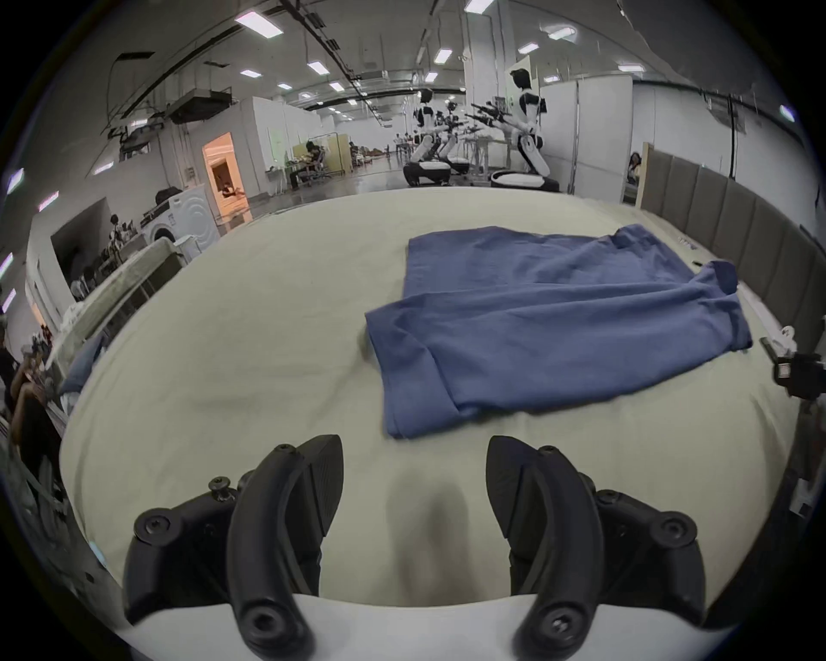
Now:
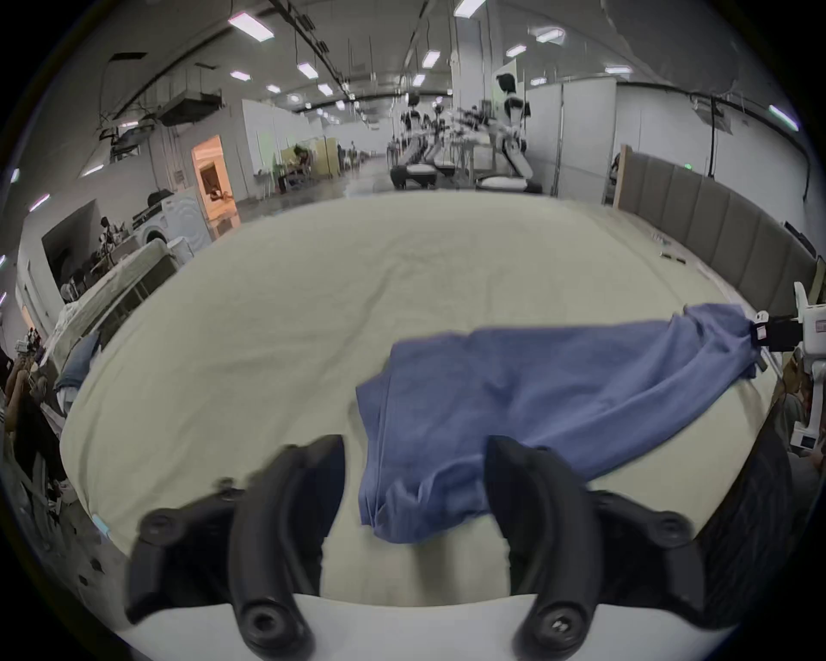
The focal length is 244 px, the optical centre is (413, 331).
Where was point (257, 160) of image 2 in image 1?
[268, 157]
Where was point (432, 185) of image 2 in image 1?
[445, 182]
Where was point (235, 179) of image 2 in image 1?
[247, 175]
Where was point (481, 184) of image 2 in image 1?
[496, 181]
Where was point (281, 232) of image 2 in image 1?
[283, 230]
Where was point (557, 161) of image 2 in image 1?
[573, 158]
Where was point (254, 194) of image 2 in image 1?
[265, 190]
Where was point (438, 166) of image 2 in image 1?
[452, 162]
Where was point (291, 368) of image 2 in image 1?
[275, 419]
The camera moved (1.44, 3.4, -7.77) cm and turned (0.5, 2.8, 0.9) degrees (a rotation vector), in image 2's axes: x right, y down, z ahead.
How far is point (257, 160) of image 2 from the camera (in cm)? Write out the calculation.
Match in image 1: (268, 157)
Lens distortion: too large to triangulate
Depth by eye ≈ 462.0 cm
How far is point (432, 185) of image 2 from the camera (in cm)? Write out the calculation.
Match in image 1: (445, 182)
Lens distortion: too large to triangulate
Depth by eye ≈ 323.3 cm
